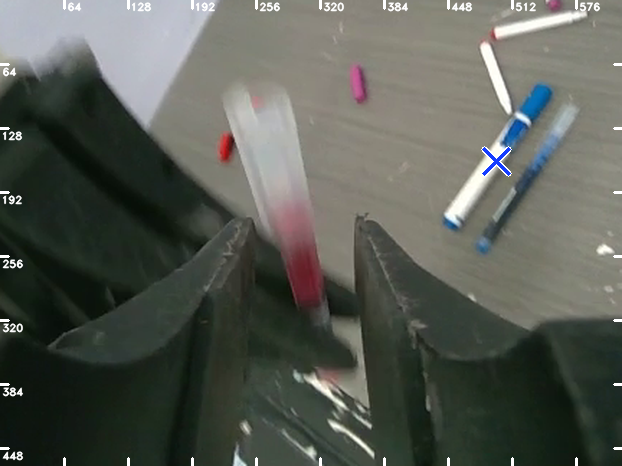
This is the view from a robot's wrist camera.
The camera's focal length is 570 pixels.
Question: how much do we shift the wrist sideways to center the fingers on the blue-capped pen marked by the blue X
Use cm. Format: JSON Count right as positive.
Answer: {"right_cm": 15.8}

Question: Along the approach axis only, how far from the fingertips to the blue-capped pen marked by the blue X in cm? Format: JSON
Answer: {"answer_cm": 21.8}

